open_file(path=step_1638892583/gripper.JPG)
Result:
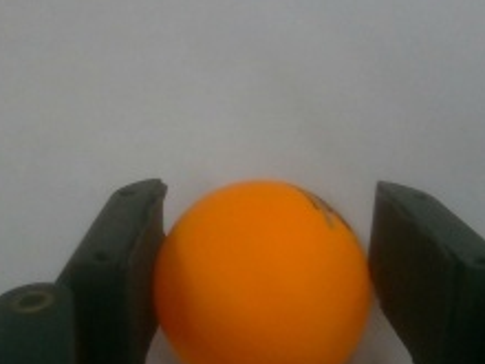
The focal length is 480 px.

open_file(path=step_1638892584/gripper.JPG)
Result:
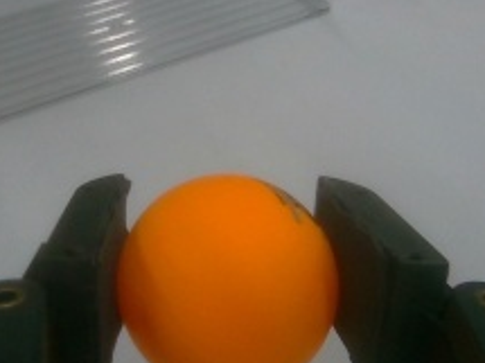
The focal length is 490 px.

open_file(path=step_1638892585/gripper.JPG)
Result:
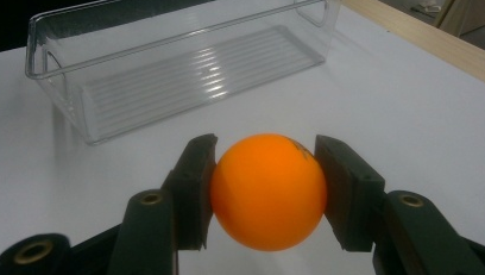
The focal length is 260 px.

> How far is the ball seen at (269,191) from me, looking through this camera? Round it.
~3in.
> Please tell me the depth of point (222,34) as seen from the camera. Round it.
~9in.
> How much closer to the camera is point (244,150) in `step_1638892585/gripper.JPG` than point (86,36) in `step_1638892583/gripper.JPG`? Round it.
2in.
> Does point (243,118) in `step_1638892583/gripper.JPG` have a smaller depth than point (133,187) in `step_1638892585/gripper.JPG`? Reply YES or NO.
YES.
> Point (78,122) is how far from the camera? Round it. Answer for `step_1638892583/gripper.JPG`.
~5in.
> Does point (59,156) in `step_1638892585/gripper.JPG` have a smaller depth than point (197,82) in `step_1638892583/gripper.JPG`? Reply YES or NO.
NO.
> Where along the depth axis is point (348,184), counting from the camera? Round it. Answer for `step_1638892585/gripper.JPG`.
~3in.
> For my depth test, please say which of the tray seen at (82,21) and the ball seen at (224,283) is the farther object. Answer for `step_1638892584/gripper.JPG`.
The tray.
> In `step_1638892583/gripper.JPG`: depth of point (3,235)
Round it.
~5in.
